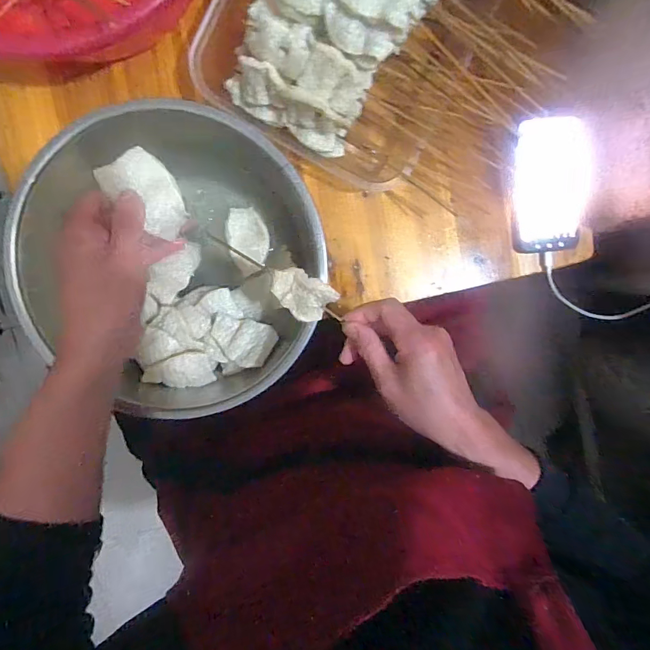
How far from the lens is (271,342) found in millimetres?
477

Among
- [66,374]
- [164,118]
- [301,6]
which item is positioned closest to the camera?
[66,374]

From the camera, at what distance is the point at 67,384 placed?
330 millimetres

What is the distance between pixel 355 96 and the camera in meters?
0.405

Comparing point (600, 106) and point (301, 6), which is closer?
point (301, 6)

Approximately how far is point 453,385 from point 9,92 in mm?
585

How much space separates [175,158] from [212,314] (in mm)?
175

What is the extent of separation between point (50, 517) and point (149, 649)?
0.218 m

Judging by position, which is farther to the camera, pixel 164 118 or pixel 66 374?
pixel 164 118

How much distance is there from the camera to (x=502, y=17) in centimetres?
42.8

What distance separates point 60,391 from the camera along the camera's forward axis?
327mm

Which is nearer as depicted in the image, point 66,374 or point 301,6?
point 66,374

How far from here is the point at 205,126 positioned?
45.3cm

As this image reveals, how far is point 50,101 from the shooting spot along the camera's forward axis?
1.623 feet

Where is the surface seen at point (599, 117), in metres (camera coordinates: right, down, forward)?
(0.313, -0.237, 0.475)

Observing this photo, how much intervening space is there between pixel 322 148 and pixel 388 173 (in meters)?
0.101

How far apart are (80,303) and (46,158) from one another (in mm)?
166

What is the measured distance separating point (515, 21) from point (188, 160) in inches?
14.50

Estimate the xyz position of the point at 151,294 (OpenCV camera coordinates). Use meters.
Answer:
(-0.202, -0.036, 0.484)

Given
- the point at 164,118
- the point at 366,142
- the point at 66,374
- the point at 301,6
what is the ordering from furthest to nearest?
the point at 366,142 > the point at 164,118 > the point at 301,6 > the point at 66,374

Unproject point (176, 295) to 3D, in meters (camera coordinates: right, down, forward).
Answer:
(-0.172, -0.034, 0.485)

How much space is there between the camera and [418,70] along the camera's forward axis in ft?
1.549

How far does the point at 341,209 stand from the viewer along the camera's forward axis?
517mm
